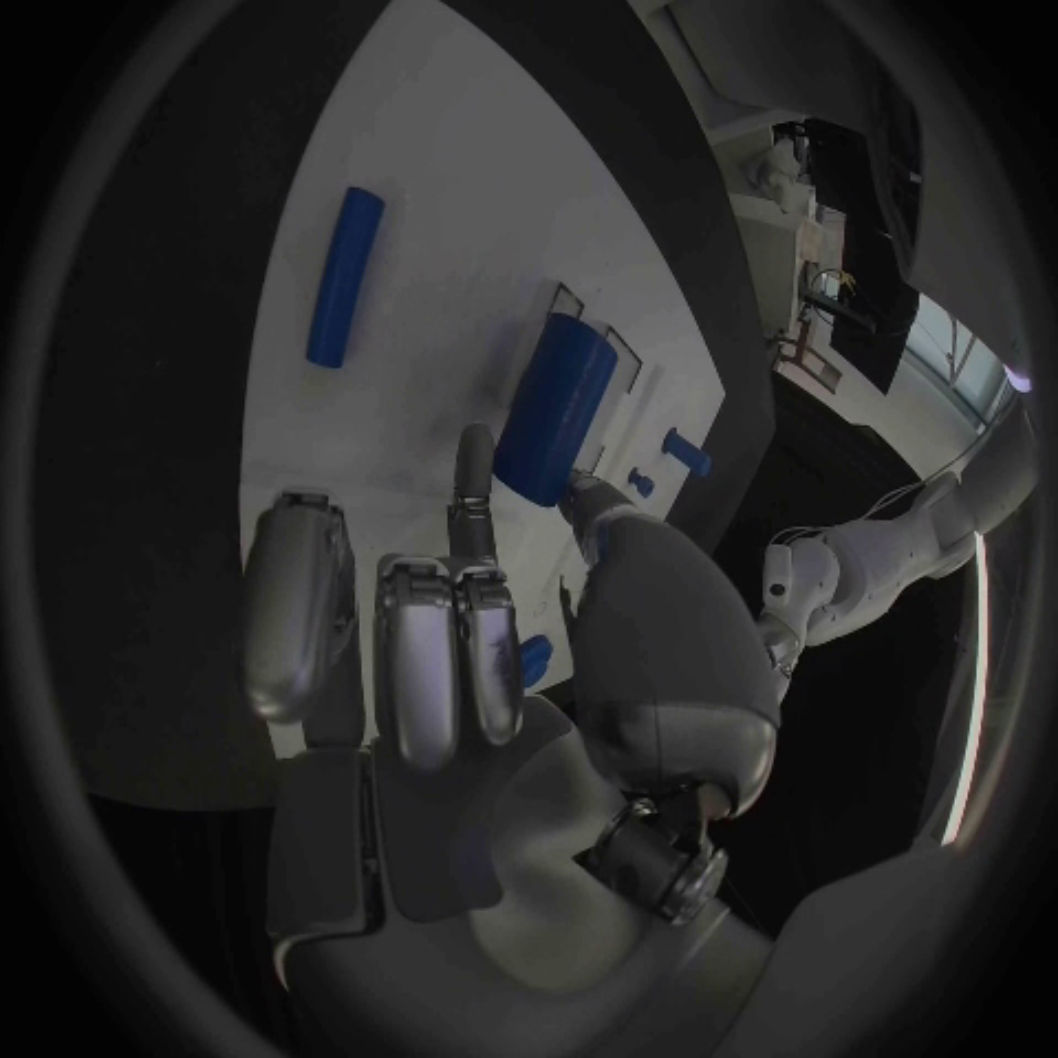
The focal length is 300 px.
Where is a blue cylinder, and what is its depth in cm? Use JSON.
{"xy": [567, 375], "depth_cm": 10.6}
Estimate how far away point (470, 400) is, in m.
0.14
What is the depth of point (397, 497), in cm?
13.6
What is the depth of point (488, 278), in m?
0.11
